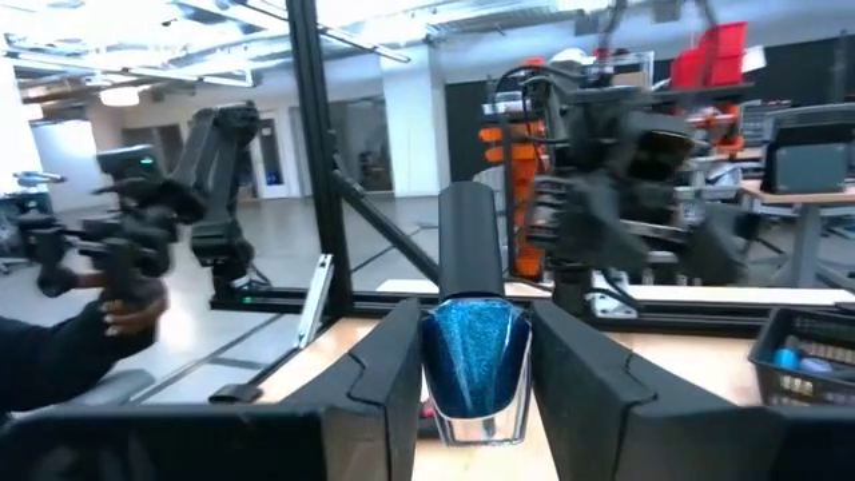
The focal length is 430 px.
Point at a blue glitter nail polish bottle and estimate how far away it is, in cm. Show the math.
Pixel: (476, 329)
Opposite edges: (476, 298), (476, 444)
Size in the image = 444 − 298 = 146 px
Real size ≈ 3.0 cm
Distance = focal length × real size ÷ size in the image = 430 × 3.0 ÷ 146 = 8.8 cm
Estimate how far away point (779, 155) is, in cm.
172.4
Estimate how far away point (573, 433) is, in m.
0.075
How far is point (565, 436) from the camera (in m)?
0.079
